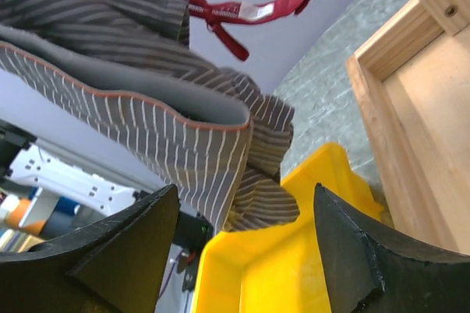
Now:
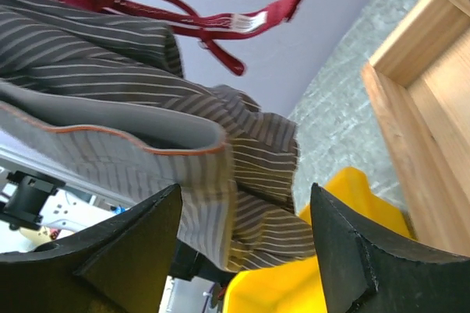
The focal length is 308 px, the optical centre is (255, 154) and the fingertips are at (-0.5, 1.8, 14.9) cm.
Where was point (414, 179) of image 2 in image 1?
[386, 153]
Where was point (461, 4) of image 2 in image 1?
[436, 14]
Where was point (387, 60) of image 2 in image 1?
[370, 54]
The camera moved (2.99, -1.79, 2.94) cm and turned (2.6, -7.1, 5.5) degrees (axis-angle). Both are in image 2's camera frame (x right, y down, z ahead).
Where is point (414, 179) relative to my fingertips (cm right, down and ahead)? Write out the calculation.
In image 1: (386, 153)
Lens distortion: small
Corrected for the turn = (386, 153) rotated by (-2.6, 7.1, -5.5) degrees = (434, 152)
Parallax in y = 152 - 179 = -27 px
Pixels from centre = 152 - 154 = -2 px
Depth = (focal length * move down - pixels from centre * move ahead) / parallax = (308 * (-1.79) - (-2) * 2.94) / (-27) = (-551.32 - (-5.88)) / (-27) = -545.44 / (-27) = 20.2 cm
Right of the camera = (x - centre x) * depth / focal length = (414 - 255) * 20.2 / 308 = 10.4 cm
Down from the camera = (y - centre y) * depth / focal length = (179 - 154) * 20.2 / 308 = 1.6 cm
Offset = (right, down, depth) - fingertips = (10.4, 1.6, 20.2) - (-0.5, 1.8, 14.9) = (10.9, -0.2, 5.3) cm
Between the fingers? no
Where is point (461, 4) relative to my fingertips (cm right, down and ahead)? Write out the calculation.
In image 1: (436, 14)
Lens distortion: small
Corrected for the turn = (436, 14) rotated by (-2.6, 7.1, -5.5) degrees = (472, 0)
Parallax in x = 472 - 461 = 11 px
Pixels from centre = 472 - 255 = 217 px
Depth = (focal length * move right - pixels from centre * move ahead) / parallax = (308 * 2.99 - 217 * 2.94) / 11 = (920.92 - 637.98) / 11 = 282.94 / 11 = 25.7 cm
Right of the camera ~ 17.4 cm
Down from the camera ~ -12.7 cm
Offset = (right, down, depth) - fingertips = (17.4, -12.7, 25.7) - (-0.5, 1.8, 14.9) = (17.9, -14.5, 10.8) cm
Between the fingers? no
